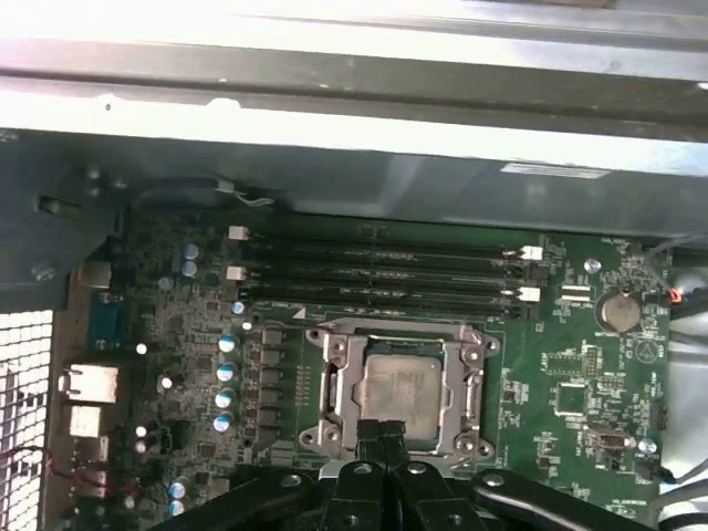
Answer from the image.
nearest to cam (the spot at pixel (79, 62)|the spot at pixel (356, 205)) = the spot at pixel (79, 62)
nearer of the spot at pixel (207, 54) and the spot at pixel (82, 19) = the spot at pixel (207, 54)
the spot at pixel (170, 291) to the spot at pixel (79, 62) straight line = 16.3 centimeters
